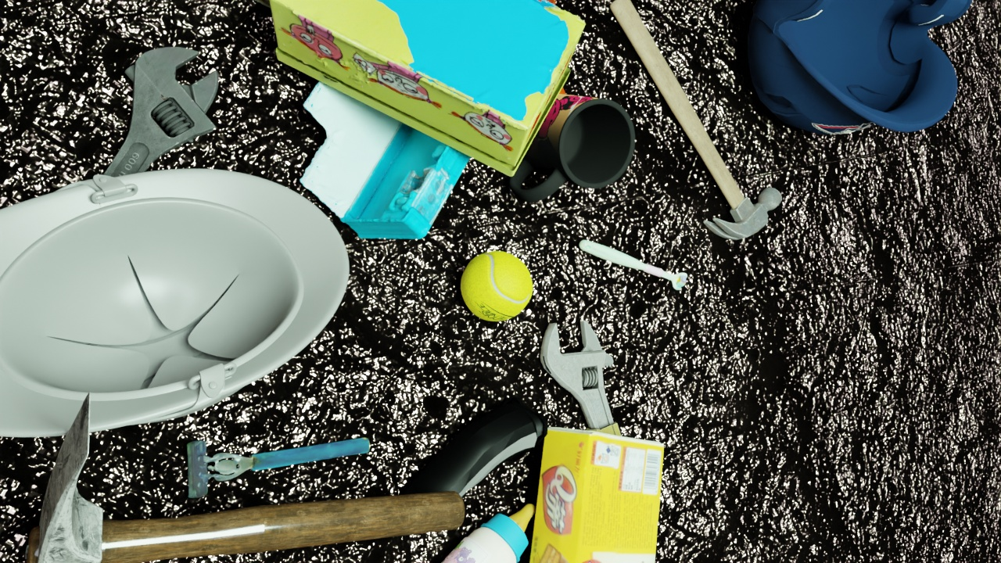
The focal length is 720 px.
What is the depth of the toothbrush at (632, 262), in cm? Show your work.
Edge pixels: (578, 246), (687, 282)
True size across the line of sight ≈ 12.7 cm
Size in pixels = √((687 - 578)² + (282 - 246)²) = 115 px
Depth = focal length × true size / size in pixels = 720 × 12.7 / 115 = 79.5 cm
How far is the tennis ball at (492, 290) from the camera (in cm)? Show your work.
Edge pixels: (460, 286), (533, 286)
True size across the line of sight ≈ 6.9 cm
Size in pixels = 533 - 460 = 73 px
Depth = focal length × true size / size in pixels = 720 × 6.9 / 73 = 68.1 cm
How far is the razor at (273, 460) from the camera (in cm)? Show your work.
Edge pixels: (187, 453), (368, 451)
True size across the line of sight ≈ 14.5 cm
Size in pixels = √((368 - 187)² + (453 - 451)²) = 181 px
Depth = focal length × true size / size in pixels = 720 × 14.5 / 181 = 57.7 cm
